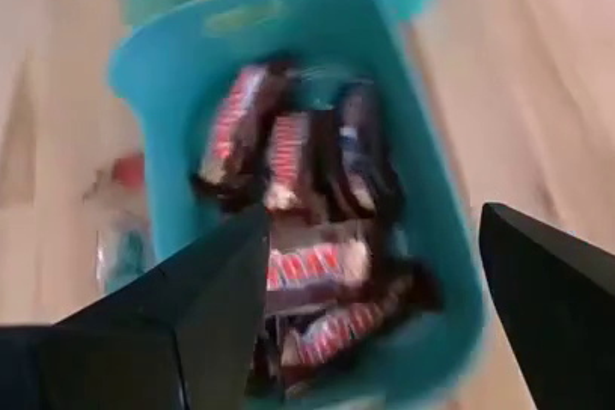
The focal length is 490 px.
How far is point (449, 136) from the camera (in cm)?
29.1
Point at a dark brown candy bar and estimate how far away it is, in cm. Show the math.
Location: (320, 348)
Edges: (281, 370), (430, 278)
Size in pixels = √((430 - 281)² + (370 - 278)²) = 175 px
Physical size ≈ 8.4 cm
Distance from the camera = focal length × physical size / size in pixels = 490 × 8.4 / 175 = 23.5 cm
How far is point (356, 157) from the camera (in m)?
0.259
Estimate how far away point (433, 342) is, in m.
0.223
